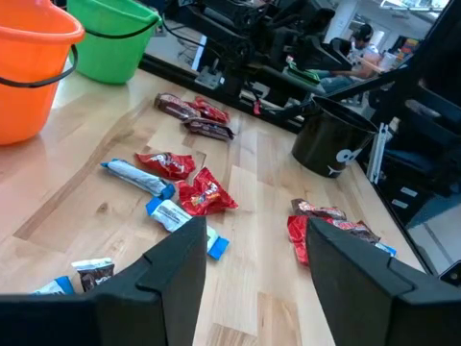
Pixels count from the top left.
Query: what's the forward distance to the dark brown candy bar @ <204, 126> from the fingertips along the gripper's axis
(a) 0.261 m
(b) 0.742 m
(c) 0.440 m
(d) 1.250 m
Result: c
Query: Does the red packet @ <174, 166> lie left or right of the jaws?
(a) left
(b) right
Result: a
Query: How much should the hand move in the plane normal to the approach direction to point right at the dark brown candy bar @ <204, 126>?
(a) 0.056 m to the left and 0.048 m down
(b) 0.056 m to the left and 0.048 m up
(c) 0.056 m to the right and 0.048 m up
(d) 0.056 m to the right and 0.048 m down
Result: a
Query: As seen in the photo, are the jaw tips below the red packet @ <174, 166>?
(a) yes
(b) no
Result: a
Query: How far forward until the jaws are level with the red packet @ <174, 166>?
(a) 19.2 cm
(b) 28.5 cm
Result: b
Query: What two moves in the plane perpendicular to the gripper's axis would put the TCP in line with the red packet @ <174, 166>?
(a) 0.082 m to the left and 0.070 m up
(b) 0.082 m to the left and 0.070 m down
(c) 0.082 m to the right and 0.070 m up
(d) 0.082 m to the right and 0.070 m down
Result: b
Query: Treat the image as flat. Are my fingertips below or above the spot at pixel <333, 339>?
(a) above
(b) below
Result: a
